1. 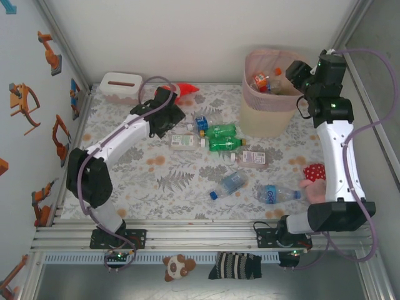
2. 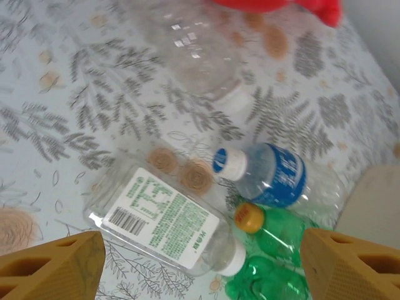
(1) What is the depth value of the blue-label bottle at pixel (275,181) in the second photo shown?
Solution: About 0.232 meters.
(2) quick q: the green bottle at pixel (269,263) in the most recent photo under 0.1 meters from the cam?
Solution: No.
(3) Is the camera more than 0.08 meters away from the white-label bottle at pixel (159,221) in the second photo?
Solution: Yes.
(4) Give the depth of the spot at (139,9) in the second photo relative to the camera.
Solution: About 0.232 meters.
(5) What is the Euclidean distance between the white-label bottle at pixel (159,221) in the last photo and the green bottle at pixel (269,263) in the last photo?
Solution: About 0.138 meters.
